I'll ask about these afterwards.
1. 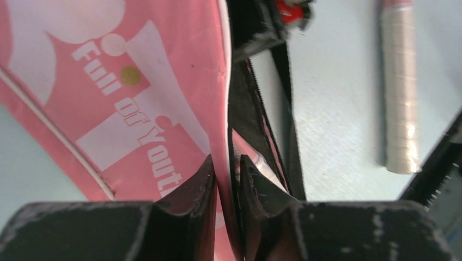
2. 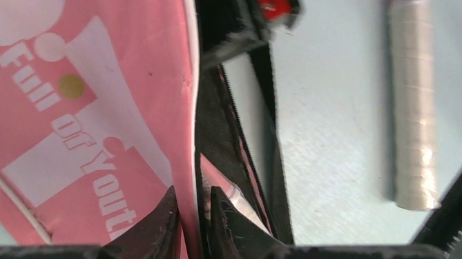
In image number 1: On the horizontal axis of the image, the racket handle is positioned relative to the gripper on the right.
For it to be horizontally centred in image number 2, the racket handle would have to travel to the left.
